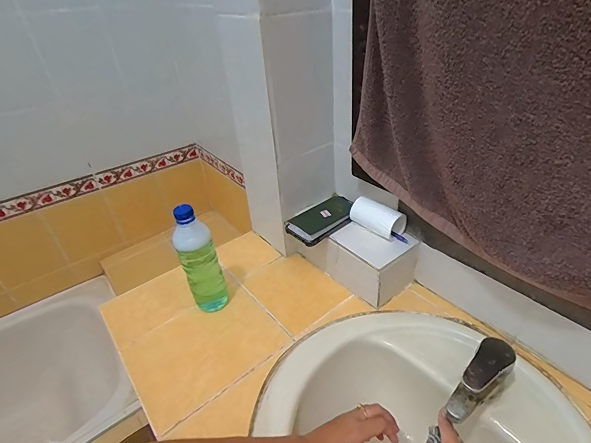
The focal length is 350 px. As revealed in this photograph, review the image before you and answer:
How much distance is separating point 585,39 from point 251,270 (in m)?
0.686

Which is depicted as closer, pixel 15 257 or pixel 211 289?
pixel 211 289

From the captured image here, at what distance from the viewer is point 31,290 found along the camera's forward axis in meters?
1.471

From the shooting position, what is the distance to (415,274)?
71.4cm

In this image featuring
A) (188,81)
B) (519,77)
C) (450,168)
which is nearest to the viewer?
(519,77)

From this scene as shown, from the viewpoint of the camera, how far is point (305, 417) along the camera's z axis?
566 mm

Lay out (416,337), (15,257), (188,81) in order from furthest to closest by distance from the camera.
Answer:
1. (15,257)
2. (188,81)
3. (416,337)

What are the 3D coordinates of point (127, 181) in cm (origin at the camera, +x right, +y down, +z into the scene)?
(-68.8, -16.3, 149.5)

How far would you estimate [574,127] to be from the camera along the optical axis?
35.9cm

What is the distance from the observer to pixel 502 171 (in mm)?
425

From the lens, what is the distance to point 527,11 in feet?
1.173

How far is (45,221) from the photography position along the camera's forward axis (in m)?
1.421

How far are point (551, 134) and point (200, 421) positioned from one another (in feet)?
2.016

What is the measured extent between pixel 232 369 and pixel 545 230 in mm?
519

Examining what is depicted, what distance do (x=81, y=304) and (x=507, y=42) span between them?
167.4 centimetres

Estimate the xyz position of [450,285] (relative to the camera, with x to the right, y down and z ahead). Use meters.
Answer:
(0.311, 0.129, 0.675)

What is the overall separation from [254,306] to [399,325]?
290 millimetres

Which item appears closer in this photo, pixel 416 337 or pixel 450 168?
pixel 450 168

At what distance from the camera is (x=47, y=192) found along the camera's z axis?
136.3 centimetres

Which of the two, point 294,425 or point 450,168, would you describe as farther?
point 294,425

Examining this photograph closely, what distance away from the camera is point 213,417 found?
0.543 metres

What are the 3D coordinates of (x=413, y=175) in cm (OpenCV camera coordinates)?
(19.1, -7.4, 54.8)

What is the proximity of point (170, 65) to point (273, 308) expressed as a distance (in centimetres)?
88.5
